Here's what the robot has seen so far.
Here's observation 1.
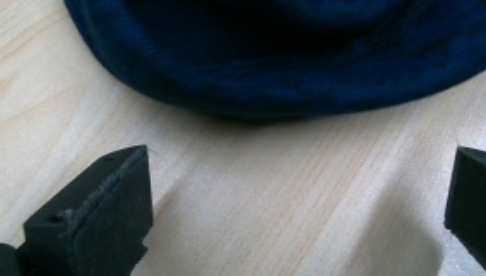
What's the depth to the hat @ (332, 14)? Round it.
Relative to the camera, the hat @ (332, 14) sits at a depth of 11 centimeters.
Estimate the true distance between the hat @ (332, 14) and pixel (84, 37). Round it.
A straight line from the hat @ (332, 14) to pixel (84, 37) would be 9 centimeters long.
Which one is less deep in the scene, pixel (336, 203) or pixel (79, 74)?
Weighing pixel (336, 203) against pixel (79, 74) for camera distance, the nearer is pixel (336, 203).
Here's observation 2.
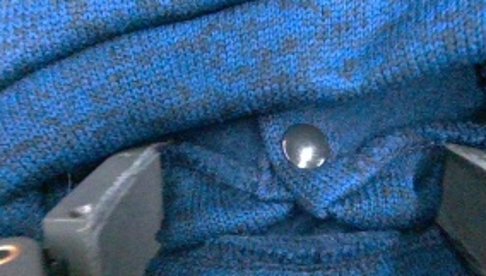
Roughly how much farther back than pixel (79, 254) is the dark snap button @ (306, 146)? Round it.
The distance from the camera to the dark snap button @ (306, 146) exceeds that to pixel (79, 254) by 3 centimeters.
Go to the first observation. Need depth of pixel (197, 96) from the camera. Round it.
Pixel (197, 96) sits 10 centimeters from the camera.
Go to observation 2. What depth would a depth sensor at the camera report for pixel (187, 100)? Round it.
Relative to the camera, pixel (187, 100) sits at a depth of 8 centimeters.
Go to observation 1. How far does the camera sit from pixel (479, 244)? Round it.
The range from the camera to pixel (479, 244) is 8 centimeters.
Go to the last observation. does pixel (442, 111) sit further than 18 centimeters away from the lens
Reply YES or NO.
NO
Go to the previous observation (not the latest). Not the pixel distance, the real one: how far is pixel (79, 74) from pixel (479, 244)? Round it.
Straight-line distance, pixel (79, 74) to pixel (479, 244): 13 centimeters.
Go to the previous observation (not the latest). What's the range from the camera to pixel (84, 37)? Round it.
The photo places pixel (84, 37) at a depth of 13 centimeters.
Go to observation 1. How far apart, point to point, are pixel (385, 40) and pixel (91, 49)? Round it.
Pixel (385, 40) and pixel (91, 49) are 10 centimeters apart.
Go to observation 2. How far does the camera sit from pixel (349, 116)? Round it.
Pixel (349, 116) sits 9 centimeters from the camera.
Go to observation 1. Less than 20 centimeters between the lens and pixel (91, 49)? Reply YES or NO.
YES
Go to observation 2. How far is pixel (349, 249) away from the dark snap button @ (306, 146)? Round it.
The direct distance between pixel (349, 249) and the dark snap button @ (306, 146) works out to 3 centimeters.
